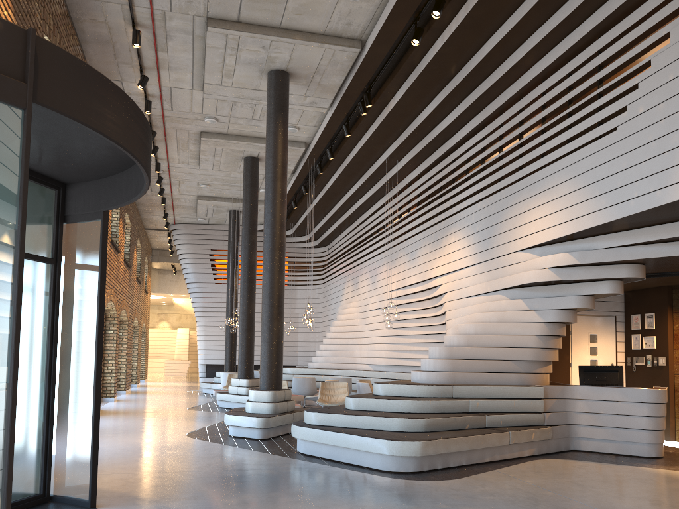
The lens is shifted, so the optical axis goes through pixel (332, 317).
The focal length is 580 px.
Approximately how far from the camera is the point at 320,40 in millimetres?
8865

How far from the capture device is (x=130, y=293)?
18354mm

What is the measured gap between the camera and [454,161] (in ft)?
36.7

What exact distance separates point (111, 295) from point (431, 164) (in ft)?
26.3

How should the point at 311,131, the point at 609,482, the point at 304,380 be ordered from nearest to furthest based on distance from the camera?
the point at 609,482
the point at 311,131
the point at 304,380

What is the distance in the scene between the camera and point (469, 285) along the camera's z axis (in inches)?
400

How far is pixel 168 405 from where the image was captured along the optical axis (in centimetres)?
1418

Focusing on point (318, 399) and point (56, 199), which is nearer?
point (56, 199)

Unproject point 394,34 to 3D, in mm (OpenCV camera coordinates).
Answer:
(891, -4112, 8474)

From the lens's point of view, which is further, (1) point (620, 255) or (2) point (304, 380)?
(2) point (304, 380)

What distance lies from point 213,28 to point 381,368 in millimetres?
9082

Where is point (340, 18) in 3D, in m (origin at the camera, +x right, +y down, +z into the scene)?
(0.11, -4.32, 8.43)

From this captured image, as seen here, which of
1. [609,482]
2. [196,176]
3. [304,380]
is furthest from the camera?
[196,176]

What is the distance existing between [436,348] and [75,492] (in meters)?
5.24

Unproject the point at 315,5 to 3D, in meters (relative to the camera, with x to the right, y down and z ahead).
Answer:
(-0.24, -4.35, 8.14)

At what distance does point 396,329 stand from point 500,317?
559 cm

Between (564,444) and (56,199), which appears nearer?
(56,199)

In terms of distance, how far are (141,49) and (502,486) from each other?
333 inches

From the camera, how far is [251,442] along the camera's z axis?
854cm

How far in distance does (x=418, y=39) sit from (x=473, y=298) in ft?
13.7

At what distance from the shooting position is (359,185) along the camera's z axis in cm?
1484

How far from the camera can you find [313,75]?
9900 mm

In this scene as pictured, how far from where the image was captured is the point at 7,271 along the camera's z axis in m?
2.64
